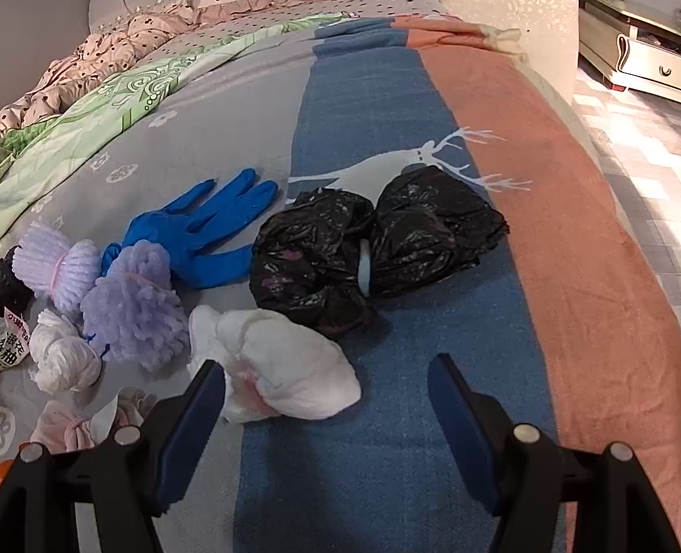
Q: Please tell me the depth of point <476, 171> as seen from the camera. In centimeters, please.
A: roughly 21 centimeters
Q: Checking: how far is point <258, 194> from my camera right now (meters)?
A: roughly 0.25 meters
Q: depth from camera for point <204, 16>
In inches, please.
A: roughly 45 inches
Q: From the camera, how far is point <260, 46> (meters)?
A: roughly 0.53 meters
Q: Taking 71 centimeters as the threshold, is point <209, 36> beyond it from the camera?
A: yep
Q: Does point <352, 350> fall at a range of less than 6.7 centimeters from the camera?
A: nope
